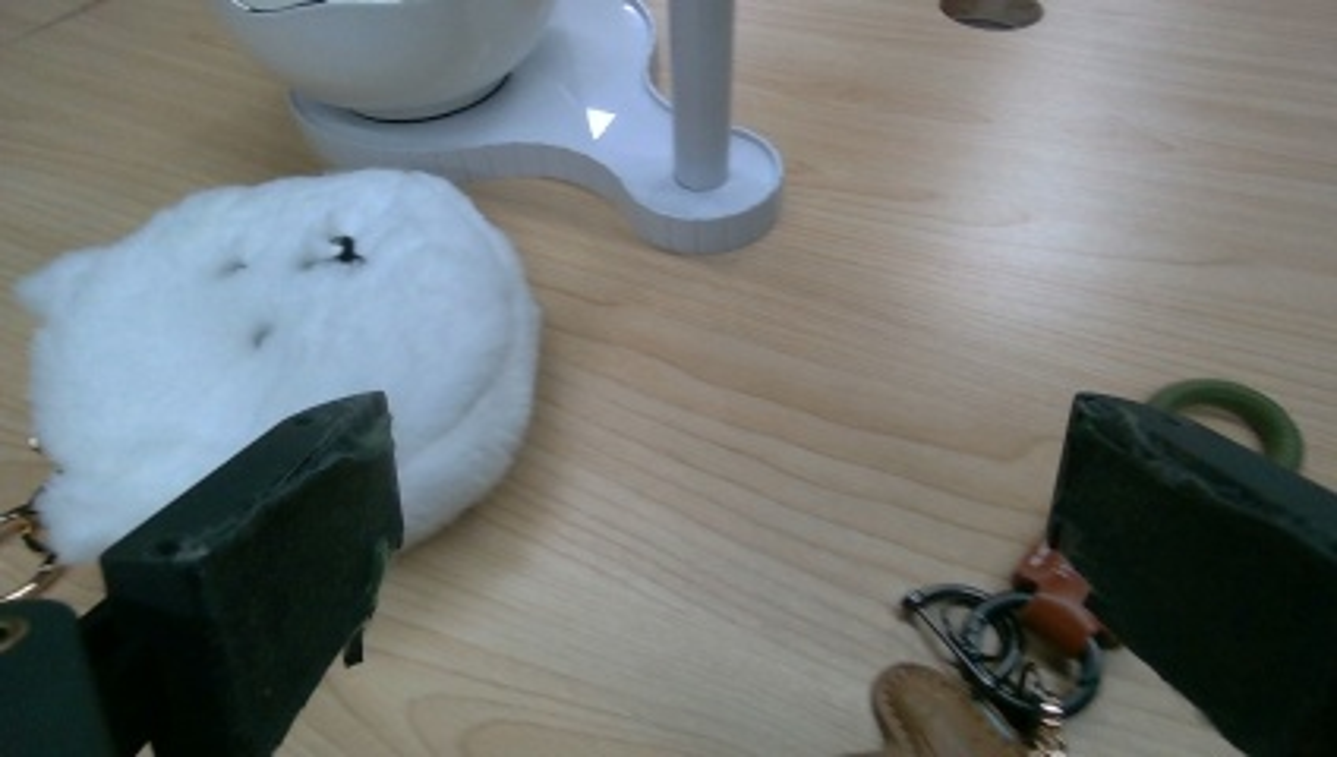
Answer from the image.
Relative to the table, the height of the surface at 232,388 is 32 mm.
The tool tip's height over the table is 69 mm.
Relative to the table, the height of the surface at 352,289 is 42 mm.
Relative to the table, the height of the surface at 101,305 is 38 mm.
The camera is 163 mm above the table.
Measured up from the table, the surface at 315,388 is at 39 mm.
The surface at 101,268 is 40 mm above the table.
